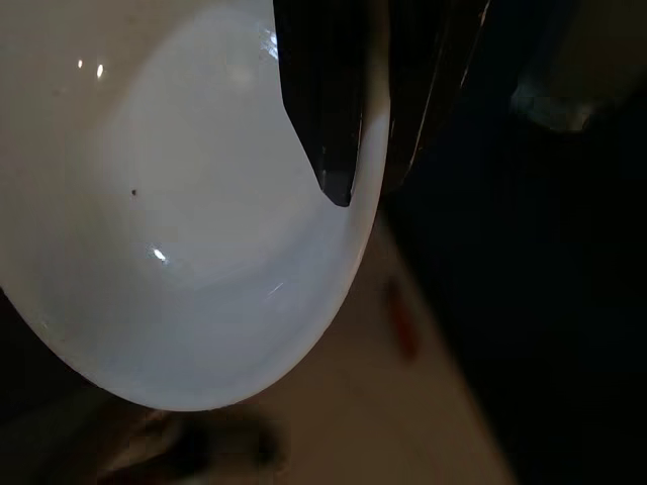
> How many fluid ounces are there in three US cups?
Three US cups equal 24 US fluid ounces.
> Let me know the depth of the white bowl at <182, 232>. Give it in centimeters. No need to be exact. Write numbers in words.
Fourteen centimetres
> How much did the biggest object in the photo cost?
Can't tell from the photo.
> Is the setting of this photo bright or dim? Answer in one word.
Dim
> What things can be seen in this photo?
A glossy white bowl, black gripper fingers, a blurry red object on a pale brownish surface, and some dark, blurry shapes are in view.
